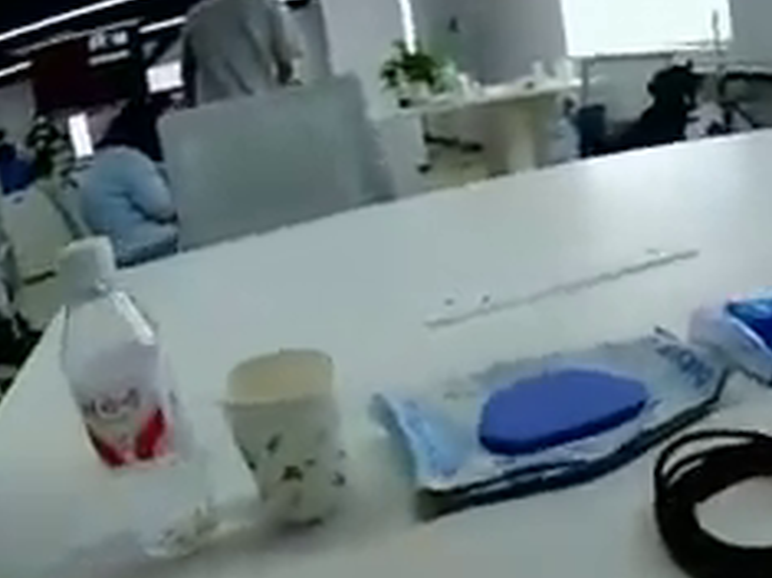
Q: Give the position of the paper cup in the camera frame (x right, y down, z forward), in metres.
A: (-0.085, 0.063, 0.346)
